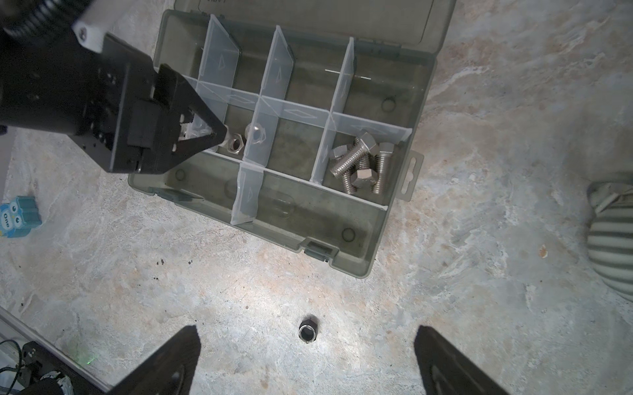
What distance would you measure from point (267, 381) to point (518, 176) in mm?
359

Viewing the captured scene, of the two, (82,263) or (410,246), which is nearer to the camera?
(410,246)

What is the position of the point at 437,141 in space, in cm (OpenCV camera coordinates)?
(14.1, -7.1, 23.6)

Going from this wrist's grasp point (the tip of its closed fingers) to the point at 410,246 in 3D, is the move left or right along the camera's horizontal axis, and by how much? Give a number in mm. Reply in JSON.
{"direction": "right", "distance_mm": 117}

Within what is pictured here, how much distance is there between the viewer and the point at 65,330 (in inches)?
14.65

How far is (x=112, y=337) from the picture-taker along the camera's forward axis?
0.348m

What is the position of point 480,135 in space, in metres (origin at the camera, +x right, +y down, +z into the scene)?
(0.180, -0.075, 0.227)

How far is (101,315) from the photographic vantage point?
353 millimetres

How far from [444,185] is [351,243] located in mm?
115

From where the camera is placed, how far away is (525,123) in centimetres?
21.8

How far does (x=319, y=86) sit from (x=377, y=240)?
0.599ft

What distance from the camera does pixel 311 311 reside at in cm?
27.2

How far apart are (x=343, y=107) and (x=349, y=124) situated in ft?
0.144

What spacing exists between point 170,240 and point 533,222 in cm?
43.1

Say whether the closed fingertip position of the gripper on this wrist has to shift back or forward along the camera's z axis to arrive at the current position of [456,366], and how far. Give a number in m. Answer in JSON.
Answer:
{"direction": "back", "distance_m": 0.028}

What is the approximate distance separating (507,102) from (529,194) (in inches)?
3.47

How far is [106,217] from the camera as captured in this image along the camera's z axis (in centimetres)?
34.7

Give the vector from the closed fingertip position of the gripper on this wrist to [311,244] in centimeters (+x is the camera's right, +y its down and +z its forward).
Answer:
(0.7, -1.8, 14.7)

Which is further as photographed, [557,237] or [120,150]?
[557,237]

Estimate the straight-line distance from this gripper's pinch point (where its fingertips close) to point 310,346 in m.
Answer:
0.207

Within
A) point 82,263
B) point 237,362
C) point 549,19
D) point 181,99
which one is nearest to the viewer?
point 181,99

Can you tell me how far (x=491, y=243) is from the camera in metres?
0.227

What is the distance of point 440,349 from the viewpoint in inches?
2.92

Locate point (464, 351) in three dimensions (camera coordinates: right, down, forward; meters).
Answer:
(0.169, 0.137, 0.234)

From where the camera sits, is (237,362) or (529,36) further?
(237,362)

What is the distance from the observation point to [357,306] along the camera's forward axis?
0.850 ft

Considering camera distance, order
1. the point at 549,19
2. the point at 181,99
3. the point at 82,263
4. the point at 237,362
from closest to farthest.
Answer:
the point at 181,99
the point at 549,19
the point at 237,362
the point at 82,263
